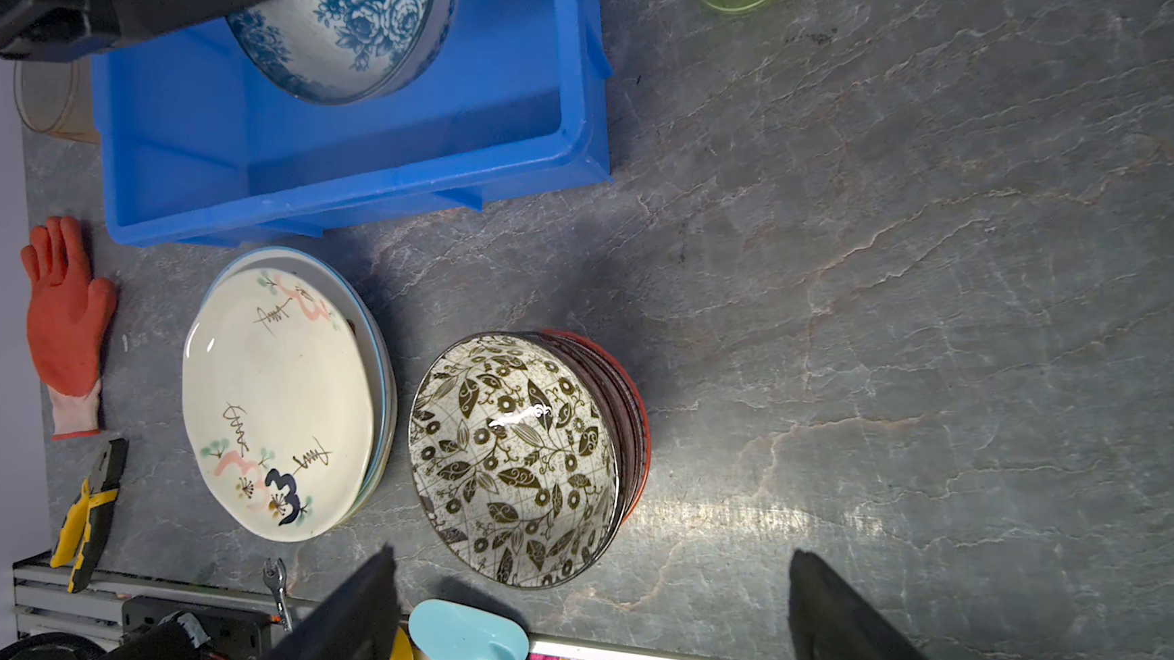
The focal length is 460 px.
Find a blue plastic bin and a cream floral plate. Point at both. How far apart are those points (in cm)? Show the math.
Blue plastic bin: pixel (231, 163), depth ≈ 39.3 cm
Cream floral plate: pixel (276, 386), depth ≈ 36.8 cm
Gap in the image plane ≈ 18.6 cm
Depth gap = 39.3 - 36.8 = 2.5 cm
Total distance = √(gap in the image plane² + depth gap²) = √(18.6² + 2.5²) = 18.8 cm
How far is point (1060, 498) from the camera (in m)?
0.24
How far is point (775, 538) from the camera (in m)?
0.28
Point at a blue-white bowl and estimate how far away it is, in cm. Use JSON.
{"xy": [348, 37], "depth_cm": 23.5}
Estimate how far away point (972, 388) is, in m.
0.25
